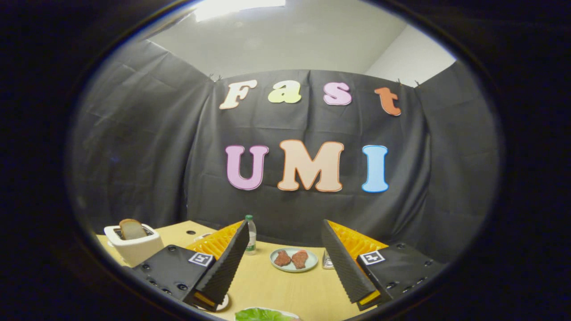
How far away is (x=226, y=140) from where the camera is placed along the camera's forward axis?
2.892 feet

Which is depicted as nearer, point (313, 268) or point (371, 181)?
point (313, 268)

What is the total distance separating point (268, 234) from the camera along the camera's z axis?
0.766 metres

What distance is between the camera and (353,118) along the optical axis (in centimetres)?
78.8

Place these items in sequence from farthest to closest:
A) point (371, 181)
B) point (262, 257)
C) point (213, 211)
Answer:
point (213, 211) > point (371, 181) > point (262, 257)

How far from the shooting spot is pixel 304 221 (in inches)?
29.38

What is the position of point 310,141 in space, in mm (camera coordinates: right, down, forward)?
(118, -160, 803)

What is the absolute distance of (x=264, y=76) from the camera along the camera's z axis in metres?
0.942

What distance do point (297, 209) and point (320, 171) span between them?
0.873ft

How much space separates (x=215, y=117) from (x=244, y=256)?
1020 millimetres

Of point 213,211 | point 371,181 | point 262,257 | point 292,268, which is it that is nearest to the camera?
point 292,268

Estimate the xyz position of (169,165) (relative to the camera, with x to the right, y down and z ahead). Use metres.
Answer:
(-0.810, -0.009, 0.737)

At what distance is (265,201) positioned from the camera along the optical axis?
791 millimetres

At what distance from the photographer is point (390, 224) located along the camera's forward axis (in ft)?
2.159

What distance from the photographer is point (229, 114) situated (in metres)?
0.913

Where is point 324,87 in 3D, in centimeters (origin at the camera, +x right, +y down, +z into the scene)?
(24.0, -62.4, 85.2)

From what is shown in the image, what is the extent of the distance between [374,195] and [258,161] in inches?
27.35

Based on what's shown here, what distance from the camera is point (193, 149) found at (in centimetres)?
88.6

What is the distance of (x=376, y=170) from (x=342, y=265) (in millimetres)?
795

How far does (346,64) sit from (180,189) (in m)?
2.633

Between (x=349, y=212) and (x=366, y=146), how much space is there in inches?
17.37

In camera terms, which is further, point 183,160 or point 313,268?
point 183,160
